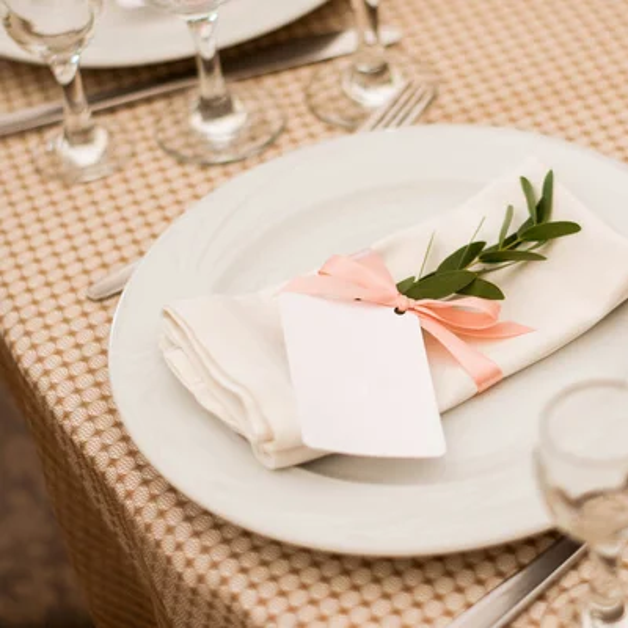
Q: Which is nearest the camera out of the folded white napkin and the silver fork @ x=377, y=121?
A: the folded white napkin
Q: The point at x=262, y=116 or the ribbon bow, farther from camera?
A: the point at x=262, y=116
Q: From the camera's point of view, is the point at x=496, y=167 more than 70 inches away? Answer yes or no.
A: no
